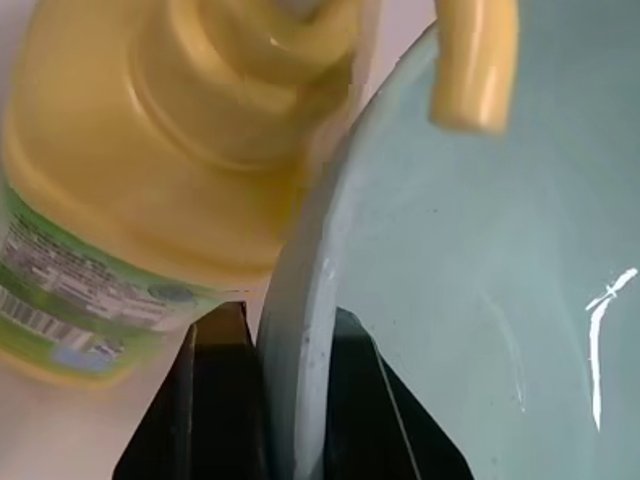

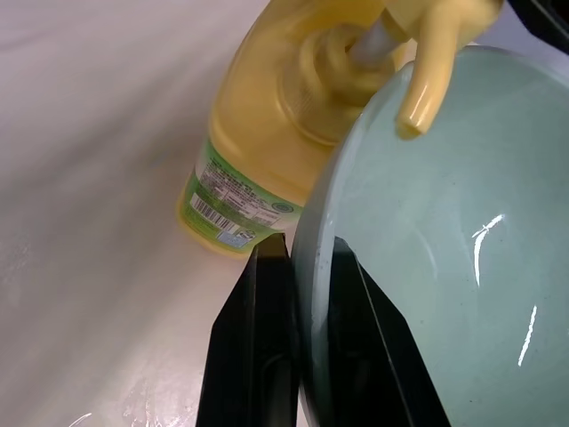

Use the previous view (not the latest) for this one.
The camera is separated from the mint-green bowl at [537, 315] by 5.7 inches.
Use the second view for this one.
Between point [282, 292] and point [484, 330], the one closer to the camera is point [282, 292].
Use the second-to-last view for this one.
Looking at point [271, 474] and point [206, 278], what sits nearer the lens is point [271, 474].
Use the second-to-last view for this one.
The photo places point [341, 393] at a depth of 2.7 inches.
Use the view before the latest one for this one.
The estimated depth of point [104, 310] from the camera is 5.6 inches.
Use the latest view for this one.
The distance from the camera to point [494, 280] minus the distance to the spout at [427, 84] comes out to 3.4 inches.
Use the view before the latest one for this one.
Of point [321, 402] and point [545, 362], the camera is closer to point [321, 402].
